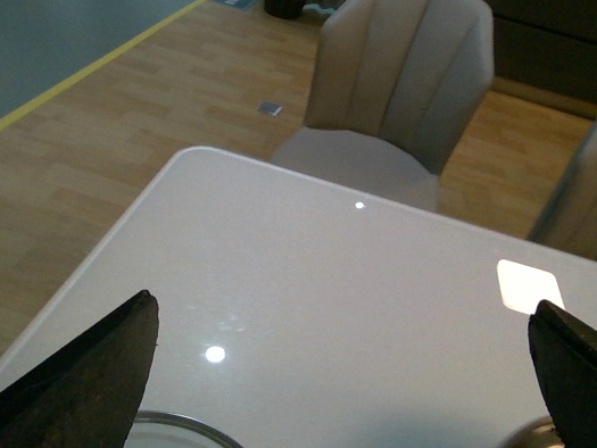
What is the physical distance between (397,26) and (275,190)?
85.1 cm

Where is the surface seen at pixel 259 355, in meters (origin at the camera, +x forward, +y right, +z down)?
(0.441, -0.037, 0.127)

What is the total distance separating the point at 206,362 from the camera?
1.391 ft

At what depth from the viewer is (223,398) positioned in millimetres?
400

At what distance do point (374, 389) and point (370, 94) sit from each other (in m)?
1.075

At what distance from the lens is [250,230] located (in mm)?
569

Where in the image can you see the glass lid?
(205,440)

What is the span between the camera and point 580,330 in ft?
0.283

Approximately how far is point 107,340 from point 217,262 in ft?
1.455

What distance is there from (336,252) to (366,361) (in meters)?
0.151

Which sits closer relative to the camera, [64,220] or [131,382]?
[131,382]

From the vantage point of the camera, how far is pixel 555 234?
1.025m

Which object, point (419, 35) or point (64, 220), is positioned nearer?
point (419, 35)

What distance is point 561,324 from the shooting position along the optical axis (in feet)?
0.293

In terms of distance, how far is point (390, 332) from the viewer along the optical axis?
49.3 cm

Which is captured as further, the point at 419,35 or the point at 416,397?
the point at 419,35

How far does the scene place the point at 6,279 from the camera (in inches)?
50.30

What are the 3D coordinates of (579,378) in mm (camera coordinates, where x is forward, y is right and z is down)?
(84, 52, 28)
